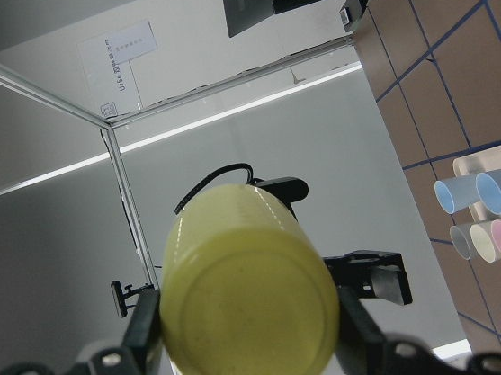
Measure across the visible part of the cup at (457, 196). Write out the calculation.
Real span ≈ 6.8 cm
Edge pixels: (454, 177), (460, 209)
Span in pixels = √((460 - 454)² + (209 - 177)²) = 33 px
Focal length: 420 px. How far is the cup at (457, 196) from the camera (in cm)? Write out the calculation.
Distance from the camera = focal length · real span / span in pixels = 420 · 6.8 / 33 = 86.5 cm
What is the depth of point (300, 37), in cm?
253.9
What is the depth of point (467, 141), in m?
0.913
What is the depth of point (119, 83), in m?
2.654
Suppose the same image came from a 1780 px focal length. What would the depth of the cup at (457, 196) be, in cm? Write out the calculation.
Distance from the camera = focal length · real span / span in pixels = 1780 · 6.8 / 33 = 366.8 cm
